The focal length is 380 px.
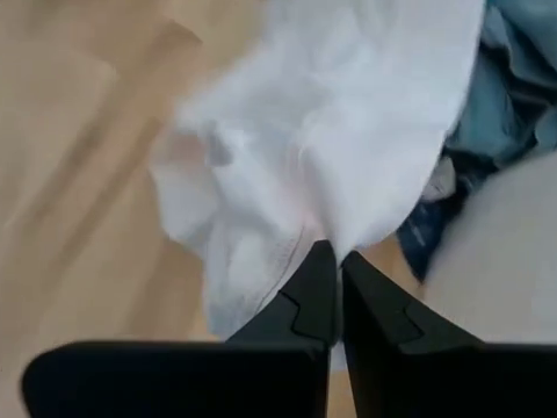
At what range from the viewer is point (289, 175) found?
0.13 m

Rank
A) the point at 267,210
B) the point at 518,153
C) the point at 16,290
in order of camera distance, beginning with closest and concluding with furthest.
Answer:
the point at 267,210 < the point at 16,290 < the point at 518,153

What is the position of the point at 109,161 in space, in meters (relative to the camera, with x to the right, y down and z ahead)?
(-0.125, -0.035, 0.287)

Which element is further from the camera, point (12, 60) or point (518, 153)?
point (518, 153)

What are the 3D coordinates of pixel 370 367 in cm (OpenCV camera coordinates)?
(1.9, 3.2, 7.4)

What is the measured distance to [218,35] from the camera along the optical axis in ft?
1.20

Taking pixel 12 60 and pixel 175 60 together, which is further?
pixel 175 60

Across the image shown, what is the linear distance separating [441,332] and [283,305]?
0.090ft

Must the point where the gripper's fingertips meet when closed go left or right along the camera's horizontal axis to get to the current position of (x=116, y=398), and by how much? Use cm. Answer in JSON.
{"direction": "left", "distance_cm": 3.2}

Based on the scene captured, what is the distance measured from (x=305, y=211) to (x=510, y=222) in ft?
0.98

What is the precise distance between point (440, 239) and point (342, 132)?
1.016 ft

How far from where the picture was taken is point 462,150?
387 mm

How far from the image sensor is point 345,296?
93 mm

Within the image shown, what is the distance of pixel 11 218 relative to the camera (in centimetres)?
24.9

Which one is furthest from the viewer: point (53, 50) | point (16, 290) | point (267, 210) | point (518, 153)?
point (518, 153)

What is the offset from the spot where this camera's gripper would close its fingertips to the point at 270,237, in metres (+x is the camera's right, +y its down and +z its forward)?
(-0.019, -0.009, 0.019)

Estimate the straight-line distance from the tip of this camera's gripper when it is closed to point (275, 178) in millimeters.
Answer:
43

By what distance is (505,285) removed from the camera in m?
0.31

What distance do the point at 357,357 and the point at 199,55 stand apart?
13.00 inches

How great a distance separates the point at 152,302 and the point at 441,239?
0.973 feet

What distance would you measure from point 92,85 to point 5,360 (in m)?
0.20

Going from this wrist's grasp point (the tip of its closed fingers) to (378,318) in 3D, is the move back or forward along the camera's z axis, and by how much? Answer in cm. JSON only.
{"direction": "back", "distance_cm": 4.2}

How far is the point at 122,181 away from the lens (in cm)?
28.8

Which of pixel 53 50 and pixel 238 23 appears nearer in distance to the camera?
pixel 53 50

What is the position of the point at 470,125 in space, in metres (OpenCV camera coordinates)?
(0.187, -0.081, 0.356)

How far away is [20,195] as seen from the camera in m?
0.26

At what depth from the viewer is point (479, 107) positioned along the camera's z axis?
0.35 meters
